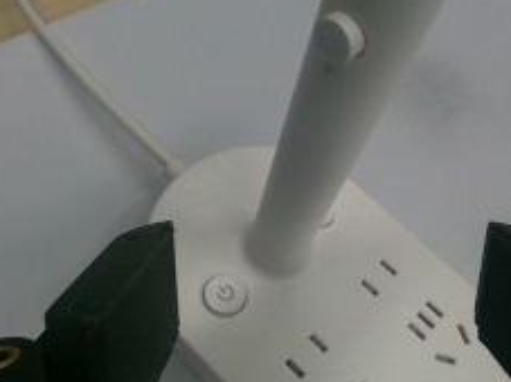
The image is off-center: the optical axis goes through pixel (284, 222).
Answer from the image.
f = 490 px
Estimate where the round power button is relative to the camera in 3D, returning x, y, z in m with axes x right, y down, z forward. Answer: -0.021, 0.026, 0.175
Relative to the camera, where is the small knob? Axes are x right, y down, z forward; units are m. Answer: 0.010, -0.033, 0.089
